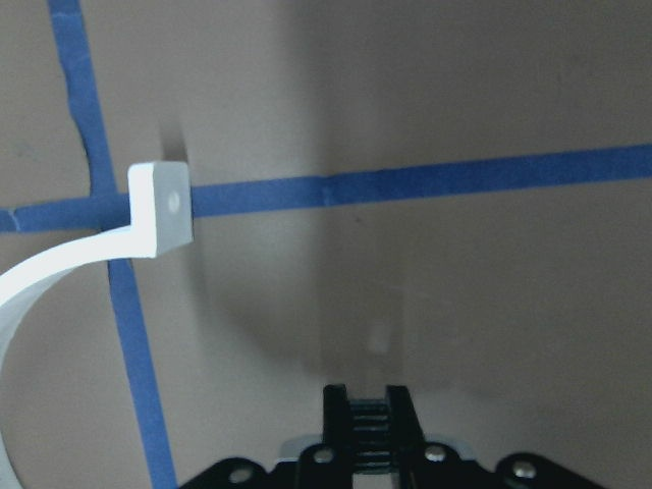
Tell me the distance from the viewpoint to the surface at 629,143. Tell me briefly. The distance between the lens and the surface at 629,143 is 0.149 meters.
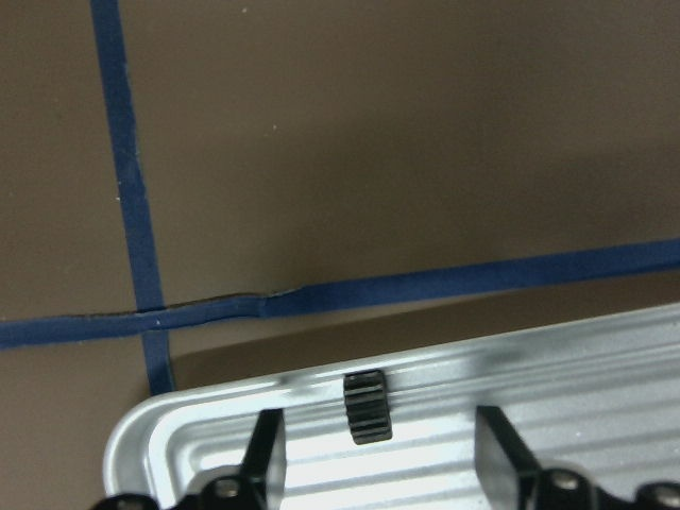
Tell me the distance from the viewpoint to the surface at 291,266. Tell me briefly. The distance between the lens and the surface at 291,266 is 0.177 meters.
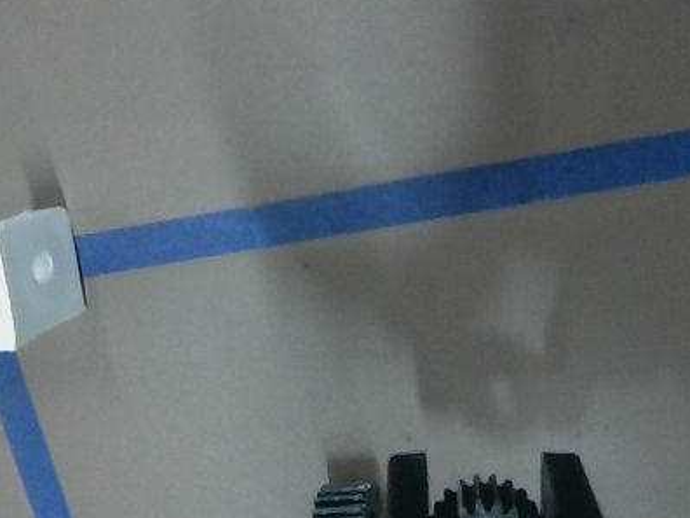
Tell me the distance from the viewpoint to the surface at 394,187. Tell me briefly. The distance between the lens and the surface at 394,187 is 0.183 meters.
